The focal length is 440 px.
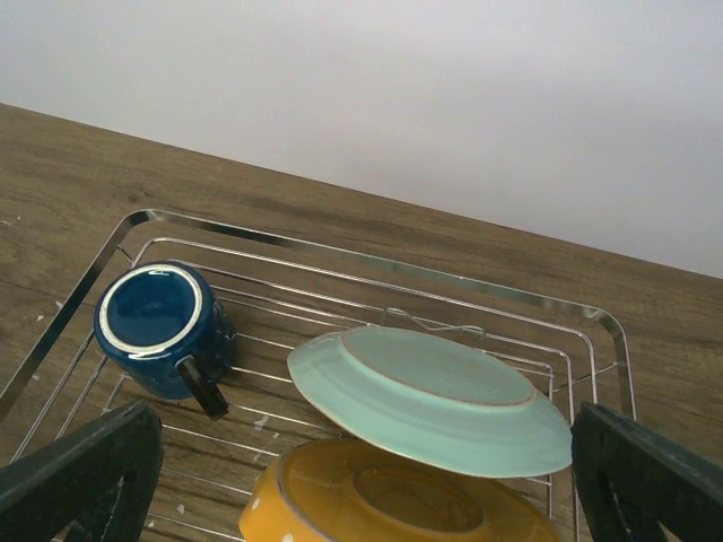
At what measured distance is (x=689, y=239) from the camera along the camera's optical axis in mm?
468

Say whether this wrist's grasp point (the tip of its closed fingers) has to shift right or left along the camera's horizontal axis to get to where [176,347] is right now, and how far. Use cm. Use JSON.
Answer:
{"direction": "left", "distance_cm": 12.6}

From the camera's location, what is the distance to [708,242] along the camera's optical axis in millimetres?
463

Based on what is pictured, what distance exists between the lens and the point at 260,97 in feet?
1.514

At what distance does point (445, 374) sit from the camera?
0.283 m

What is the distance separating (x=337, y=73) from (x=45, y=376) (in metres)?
0.384

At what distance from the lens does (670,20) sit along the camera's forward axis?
312 millimetres

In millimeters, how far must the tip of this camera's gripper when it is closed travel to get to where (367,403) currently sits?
146

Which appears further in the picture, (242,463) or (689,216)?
(689,216)

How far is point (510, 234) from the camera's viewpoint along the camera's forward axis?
0.512 metres

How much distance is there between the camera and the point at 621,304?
470 mm

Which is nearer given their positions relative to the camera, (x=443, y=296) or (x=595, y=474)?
(x=595, y=474)

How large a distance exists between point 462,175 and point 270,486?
364mm

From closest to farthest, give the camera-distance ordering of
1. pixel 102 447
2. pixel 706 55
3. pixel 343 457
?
pixel 102 447, pixel 343 457, pixel 706 55

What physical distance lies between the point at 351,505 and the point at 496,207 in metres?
0.369

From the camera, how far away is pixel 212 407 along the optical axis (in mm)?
320

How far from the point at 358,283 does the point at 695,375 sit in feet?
1.134

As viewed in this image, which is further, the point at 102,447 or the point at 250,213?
the point at 250,213

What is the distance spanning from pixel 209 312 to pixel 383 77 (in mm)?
262

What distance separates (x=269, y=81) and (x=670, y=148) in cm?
38.2

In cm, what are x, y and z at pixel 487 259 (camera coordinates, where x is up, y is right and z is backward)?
(1.3, 14.3, -49.1)

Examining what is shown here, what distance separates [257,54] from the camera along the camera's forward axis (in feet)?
1.375

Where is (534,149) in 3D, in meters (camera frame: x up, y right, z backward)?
(0.118, 0.171, -0.428)

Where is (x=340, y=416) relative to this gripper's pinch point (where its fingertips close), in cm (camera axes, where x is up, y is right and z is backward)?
(-4.2, -1.1, -13.6)

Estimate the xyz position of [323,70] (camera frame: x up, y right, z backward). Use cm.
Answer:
(19.0, -3.4, -41.6)

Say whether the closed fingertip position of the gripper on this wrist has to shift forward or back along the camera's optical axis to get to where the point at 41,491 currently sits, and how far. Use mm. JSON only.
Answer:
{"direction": "back", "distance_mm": 34}

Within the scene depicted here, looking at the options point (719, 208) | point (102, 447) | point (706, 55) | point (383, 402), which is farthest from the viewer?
point (719, 208)
